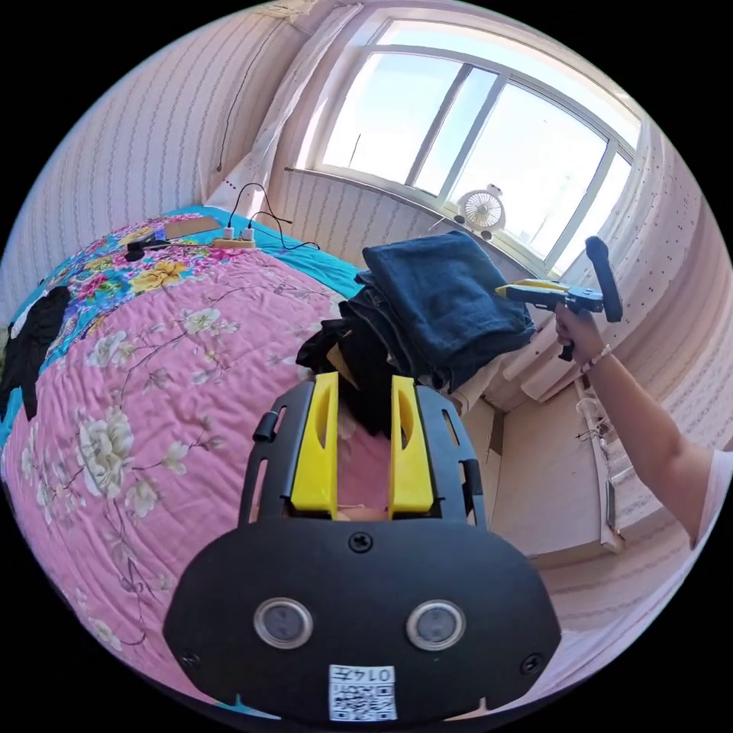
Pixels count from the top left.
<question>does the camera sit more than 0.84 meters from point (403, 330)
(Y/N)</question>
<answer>N.</answer>
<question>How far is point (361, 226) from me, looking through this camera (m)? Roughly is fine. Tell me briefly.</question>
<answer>Roughly 1.25 meters from the viewpoint.</answer>
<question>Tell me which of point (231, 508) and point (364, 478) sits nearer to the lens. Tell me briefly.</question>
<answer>Should be point (231, 508).</answer>
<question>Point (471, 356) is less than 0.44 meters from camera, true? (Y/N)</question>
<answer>Y.</answer>
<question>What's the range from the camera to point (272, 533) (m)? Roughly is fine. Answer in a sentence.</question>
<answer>That's 0.05 meters.</answer>
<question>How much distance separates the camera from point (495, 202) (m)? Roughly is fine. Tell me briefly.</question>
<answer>0.88 meters from the camera.</answer>
